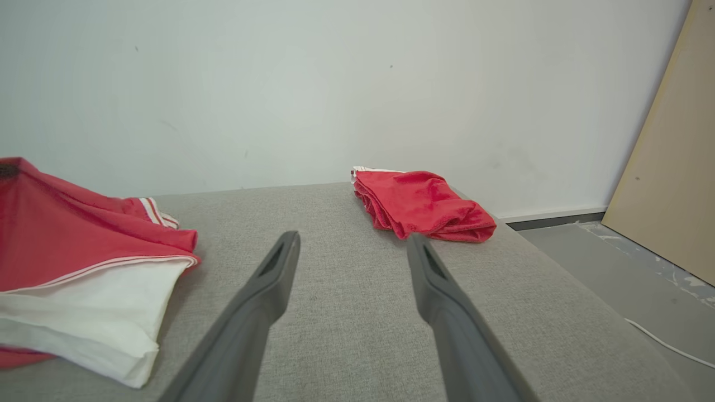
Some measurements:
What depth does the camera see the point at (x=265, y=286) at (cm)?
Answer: 8.3 cm.
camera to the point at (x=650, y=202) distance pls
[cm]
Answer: 87.1 cm.
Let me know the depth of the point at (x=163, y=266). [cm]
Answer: 23.5 cm.
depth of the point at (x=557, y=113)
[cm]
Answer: 82.9 cm.
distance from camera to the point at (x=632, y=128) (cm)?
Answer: 91.6 cm.
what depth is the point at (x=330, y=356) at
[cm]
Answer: 20.4 cm.
